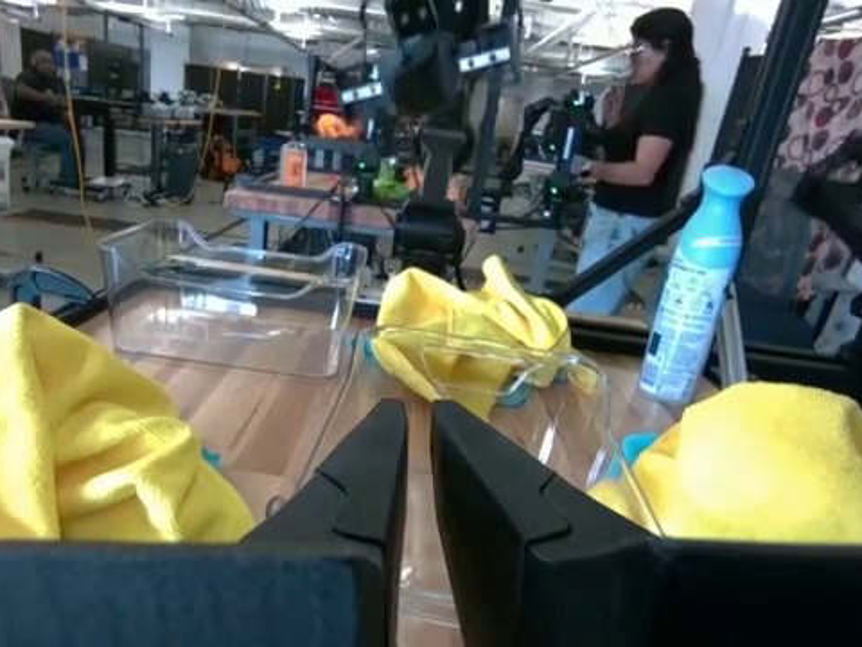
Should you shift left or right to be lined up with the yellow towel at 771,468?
Right.
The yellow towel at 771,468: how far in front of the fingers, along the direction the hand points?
5.8 in.
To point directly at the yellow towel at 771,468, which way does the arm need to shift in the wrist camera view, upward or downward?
Down.
